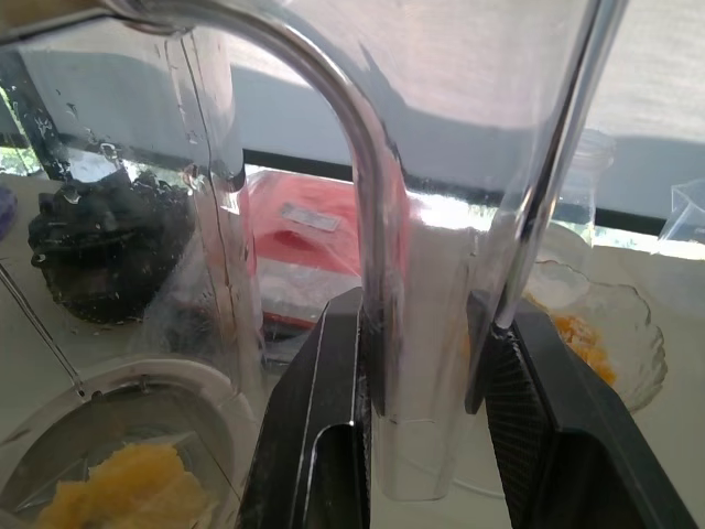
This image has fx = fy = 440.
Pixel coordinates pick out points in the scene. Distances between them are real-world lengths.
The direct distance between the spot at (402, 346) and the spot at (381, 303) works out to 0.8 centimeters.
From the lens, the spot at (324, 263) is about 37.8 centimeters away.
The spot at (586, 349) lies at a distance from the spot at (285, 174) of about 34.1 centimeters.
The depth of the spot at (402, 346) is 7.6 centimeters.
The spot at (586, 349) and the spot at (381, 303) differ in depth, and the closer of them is the spot at (381, 303).
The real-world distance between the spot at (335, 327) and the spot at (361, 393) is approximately 1.4 centimeters.
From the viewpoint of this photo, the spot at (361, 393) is 6.3 centimeters away.
